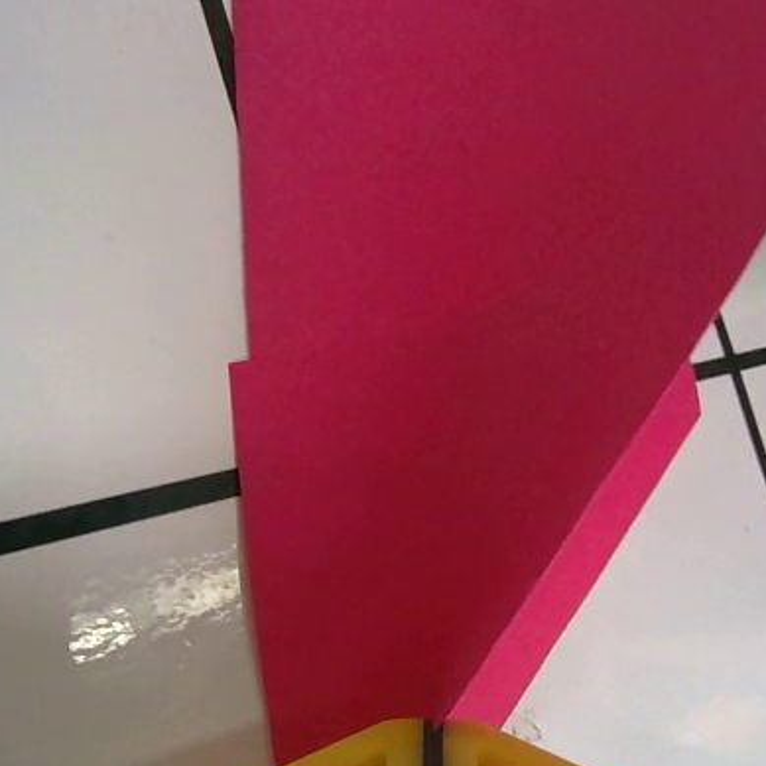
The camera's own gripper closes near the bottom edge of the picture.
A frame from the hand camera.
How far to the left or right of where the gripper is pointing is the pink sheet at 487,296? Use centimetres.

0.8 right

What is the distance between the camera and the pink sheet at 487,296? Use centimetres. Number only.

10.9

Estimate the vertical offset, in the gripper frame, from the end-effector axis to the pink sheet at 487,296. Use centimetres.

4.6 up

